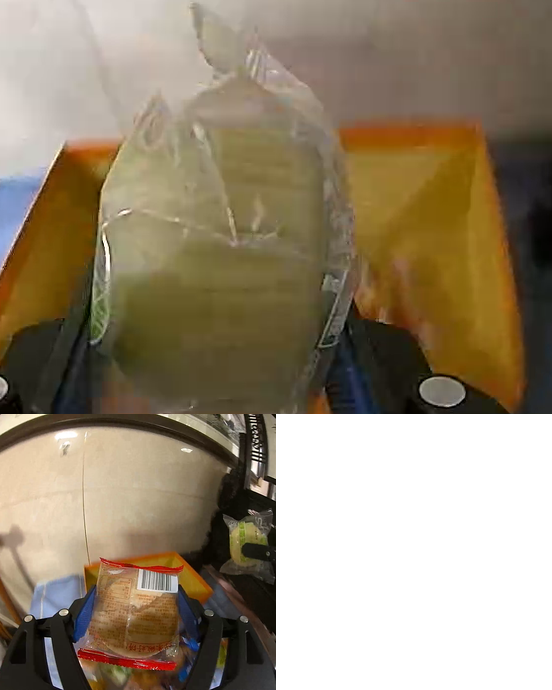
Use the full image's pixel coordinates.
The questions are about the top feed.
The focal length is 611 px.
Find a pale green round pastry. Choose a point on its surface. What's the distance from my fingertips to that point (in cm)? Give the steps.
Where the fingertips would meet: pixel (221, 288), depth ≈ 12.9 cm
Pale green round pastry: pixel (224, 270), depth ≈ 10.0 cm
Forward = object depth − fingertip depth = 10.0 − 12.9 = -2.9 cm
Right of the fingertips ≈ 0.0 cm
Down from the fingertips ≈ -1.1 cm
Distance = √(forward² + right² + down²) = √((-2.9)² + 0.0² + (-1.1)²) = 3.1 cm
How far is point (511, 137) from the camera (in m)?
0.483
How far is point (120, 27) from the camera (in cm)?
50.9
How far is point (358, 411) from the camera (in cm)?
8.3
